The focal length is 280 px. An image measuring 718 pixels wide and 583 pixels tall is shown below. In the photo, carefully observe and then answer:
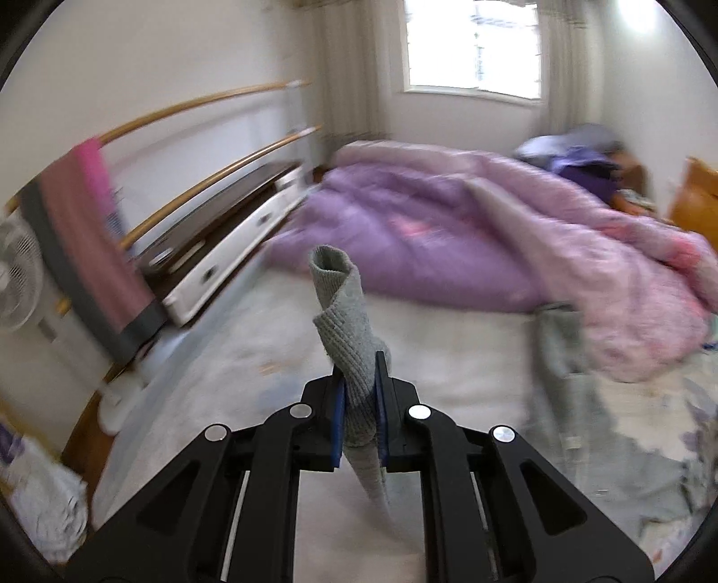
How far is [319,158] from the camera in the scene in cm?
286.9

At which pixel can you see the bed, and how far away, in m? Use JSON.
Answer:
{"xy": [449, 350], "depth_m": 0.521}

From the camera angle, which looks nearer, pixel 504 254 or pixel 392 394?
pixel 392 394

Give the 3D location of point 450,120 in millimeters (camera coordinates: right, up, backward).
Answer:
(965, 1852, -2423)

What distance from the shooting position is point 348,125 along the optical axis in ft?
8.717

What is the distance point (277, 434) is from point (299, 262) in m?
0.676

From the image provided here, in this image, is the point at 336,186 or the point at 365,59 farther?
the point at 365,59

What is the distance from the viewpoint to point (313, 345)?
21.45 inches

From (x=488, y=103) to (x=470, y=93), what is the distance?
8.55 inches

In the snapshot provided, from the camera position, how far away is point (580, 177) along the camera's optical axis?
137.3 cm

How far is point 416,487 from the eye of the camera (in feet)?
1.089

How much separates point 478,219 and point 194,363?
81.6cm

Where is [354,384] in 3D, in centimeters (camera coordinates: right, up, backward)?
(-0.3, -3.6, -10.4)

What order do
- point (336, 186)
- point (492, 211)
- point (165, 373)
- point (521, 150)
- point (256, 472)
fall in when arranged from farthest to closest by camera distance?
point (521, 150) → point (336, 186) → point (492, 211) → point (165, 373) → point (256, 472)

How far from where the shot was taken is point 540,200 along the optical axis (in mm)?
836

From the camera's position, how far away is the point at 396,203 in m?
0.804

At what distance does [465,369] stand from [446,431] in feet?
1.528

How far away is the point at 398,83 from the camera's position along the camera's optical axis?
7.591 feet

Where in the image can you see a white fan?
(14, 278)
